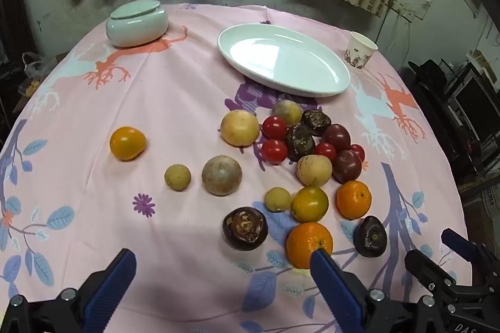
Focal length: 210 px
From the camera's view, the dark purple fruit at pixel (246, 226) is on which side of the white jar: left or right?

right

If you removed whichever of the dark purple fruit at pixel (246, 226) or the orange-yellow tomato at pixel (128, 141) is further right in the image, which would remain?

the orange-yellow tomato

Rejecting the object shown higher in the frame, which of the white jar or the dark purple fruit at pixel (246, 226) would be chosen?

the dark purple fruit

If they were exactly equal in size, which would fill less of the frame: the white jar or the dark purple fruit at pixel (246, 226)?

the white jar

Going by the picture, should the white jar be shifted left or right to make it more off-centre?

left

